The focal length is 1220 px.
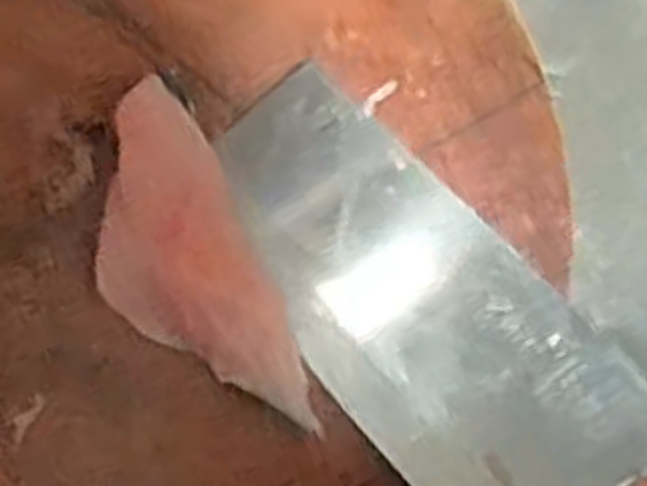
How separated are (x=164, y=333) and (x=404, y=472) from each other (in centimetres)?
10.8

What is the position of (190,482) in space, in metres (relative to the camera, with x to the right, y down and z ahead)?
(-0.052, 0.094, 0.469)

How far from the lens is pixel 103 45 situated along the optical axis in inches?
20.08

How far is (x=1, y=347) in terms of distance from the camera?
468 mm

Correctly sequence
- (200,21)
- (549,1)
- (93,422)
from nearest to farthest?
(93,422)
(200,21)
(549,1)

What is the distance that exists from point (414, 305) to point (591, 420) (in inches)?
3.16

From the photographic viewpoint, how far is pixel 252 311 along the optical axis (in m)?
0.473

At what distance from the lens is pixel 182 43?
1.687 ft

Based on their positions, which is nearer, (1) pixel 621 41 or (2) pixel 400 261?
(2) pixel 400 261

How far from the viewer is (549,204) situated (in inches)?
20.31

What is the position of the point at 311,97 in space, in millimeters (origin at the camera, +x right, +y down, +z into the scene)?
(-5, -60, 508)

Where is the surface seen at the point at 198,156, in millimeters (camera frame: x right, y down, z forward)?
(-50, -34, 483)

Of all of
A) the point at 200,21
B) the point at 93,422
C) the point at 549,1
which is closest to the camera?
the point at 93,422

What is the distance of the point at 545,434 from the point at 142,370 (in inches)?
6.22

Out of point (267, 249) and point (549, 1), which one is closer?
point (267, 249)

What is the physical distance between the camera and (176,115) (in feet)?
1.610

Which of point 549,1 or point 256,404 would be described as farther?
point 549,1

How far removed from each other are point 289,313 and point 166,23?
0.446 feet

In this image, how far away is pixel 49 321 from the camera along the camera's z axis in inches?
18.75

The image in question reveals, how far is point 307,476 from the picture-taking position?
471 millimetres

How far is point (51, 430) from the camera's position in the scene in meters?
0.464

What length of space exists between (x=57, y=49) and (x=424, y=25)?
0.512 feet

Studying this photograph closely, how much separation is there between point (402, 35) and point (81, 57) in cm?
13.6
